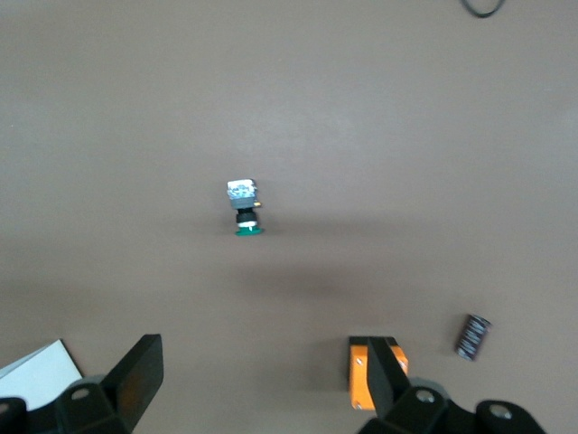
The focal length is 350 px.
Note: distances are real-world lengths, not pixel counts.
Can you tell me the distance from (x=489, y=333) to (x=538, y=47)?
0.413 m

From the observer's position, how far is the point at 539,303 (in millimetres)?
520

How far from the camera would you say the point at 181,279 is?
52.9 centimetres

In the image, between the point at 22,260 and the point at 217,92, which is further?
the point at 22,260

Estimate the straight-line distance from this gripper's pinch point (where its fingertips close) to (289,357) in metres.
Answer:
0.409

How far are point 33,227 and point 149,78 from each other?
286 millimetres

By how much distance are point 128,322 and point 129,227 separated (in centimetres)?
15.0

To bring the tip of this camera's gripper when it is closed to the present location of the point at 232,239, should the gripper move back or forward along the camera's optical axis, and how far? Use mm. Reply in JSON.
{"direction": "forward", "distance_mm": 355}

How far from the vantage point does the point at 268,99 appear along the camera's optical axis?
1.610 feet

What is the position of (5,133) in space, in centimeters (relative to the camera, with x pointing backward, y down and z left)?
(-50.6, -12.4, 41.7)

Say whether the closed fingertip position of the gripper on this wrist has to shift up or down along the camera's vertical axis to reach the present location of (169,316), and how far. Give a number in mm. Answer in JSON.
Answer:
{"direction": "down", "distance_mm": 91}

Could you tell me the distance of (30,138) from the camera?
506mm

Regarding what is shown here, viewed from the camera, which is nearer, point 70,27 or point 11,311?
point 70,27

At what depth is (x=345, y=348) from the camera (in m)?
0.537

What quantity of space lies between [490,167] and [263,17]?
0.382m

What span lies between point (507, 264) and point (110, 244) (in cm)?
59.3

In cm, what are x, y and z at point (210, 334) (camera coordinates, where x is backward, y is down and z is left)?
(-54.0, 18.0, 12.5)

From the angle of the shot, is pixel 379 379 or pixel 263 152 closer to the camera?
pixel 379 379

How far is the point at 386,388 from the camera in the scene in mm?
119

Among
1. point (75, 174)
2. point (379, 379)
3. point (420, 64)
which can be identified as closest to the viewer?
point (379, 379)

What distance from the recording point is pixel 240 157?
503 mm

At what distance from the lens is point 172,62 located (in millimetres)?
487

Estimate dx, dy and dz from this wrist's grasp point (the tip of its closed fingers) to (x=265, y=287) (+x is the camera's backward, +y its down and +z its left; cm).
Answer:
(-36.4, 4.4, 2.7)

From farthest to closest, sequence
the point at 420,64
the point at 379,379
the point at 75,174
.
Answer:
the point at 75,174 → the point at 420,64 → the point at 379,379

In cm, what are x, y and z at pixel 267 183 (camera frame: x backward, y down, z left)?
(-50.7, -5.0, 3.4)

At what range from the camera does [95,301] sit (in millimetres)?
537

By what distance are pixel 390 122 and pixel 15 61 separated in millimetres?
537
